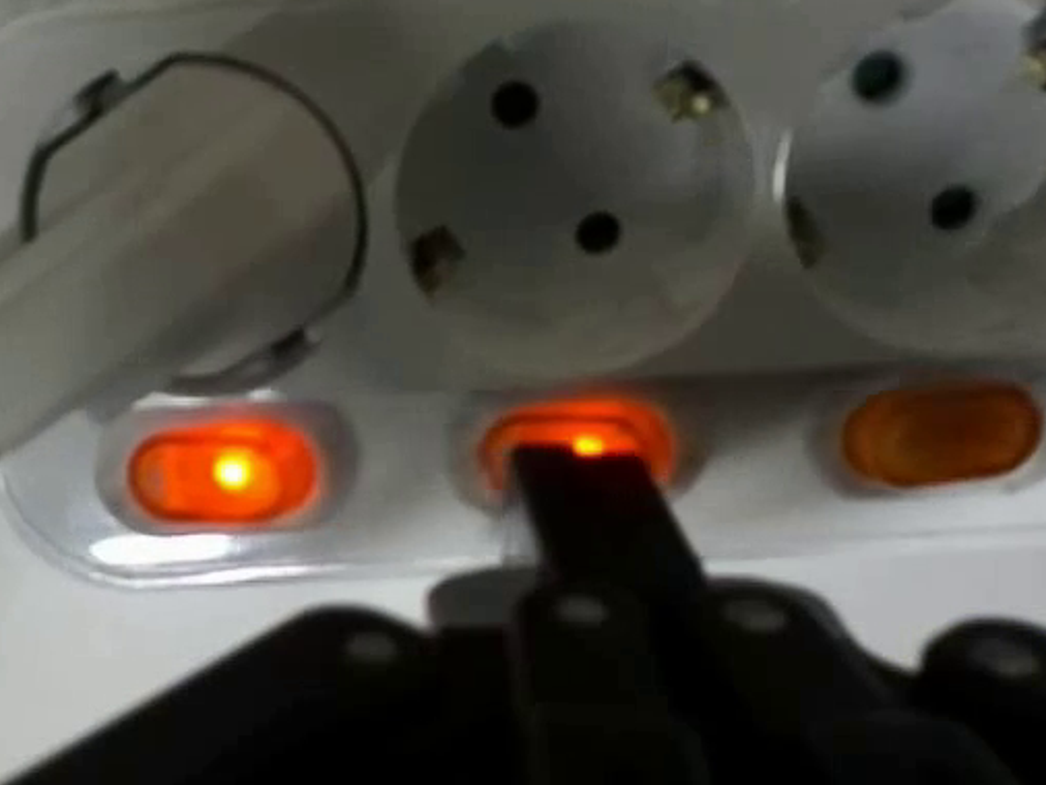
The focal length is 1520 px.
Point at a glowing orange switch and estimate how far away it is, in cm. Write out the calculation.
Location: (581, 416)
Endpoints: (480, 445), (676, 440)
Size in the image = √((676 - 480)² + (445 - 440)²) = 196 px
Real size ≈ 2.3 cm
Distance = focal length · real size / size in the image = 1520 · 2.3 / 196 = 17.8 cm
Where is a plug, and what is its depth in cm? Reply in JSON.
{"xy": [168, 240], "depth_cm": 15.5}
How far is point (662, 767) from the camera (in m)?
0.099
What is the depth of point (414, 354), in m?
0.177
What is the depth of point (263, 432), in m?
0.181
